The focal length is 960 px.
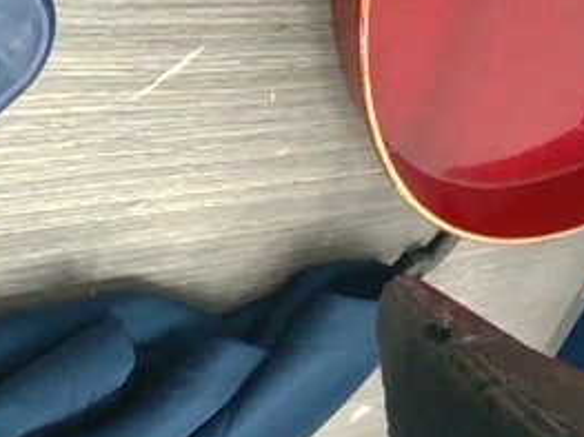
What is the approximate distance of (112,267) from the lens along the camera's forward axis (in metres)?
0.30

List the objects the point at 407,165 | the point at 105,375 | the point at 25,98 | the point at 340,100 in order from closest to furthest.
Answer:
the point at 25,98, the point at 105,375, the point at 340,100, the point at 407,165

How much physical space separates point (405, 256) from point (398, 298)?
0.863ft

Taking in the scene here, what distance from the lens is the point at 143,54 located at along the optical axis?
262 mm

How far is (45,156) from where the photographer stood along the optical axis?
0.26 m

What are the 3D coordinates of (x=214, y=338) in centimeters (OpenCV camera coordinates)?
(-2.7, 4.1, 32.9)

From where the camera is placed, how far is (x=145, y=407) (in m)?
0.30

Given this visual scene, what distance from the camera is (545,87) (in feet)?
1.26

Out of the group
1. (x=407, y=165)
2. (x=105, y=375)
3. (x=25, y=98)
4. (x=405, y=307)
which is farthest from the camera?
(x=407, y=165)

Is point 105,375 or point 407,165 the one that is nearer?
point 105,375

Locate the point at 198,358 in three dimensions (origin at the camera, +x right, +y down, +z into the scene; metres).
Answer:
(-0.032, 0.046, 0.318)

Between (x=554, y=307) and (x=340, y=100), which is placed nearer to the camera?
(x=340, y=100)

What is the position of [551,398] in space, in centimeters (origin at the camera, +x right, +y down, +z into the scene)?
(2.4, 1.7, 9.6)

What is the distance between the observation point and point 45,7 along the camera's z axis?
8.79 inches

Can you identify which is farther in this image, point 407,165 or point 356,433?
point 356,433

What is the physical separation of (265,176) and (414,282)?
7.30 inches

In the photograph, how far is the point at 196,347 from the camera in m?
0.32

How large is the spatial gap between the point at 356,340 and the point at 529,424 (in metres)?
0.27

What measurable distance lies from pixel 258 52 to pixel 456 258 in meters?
0.17

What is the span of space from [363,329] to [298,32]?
12.1cm

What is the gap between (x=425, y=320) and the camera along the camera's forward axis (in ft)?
0.41

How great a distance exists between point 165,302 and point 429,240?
0.13 m

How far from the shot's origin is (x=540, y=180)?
0.42m
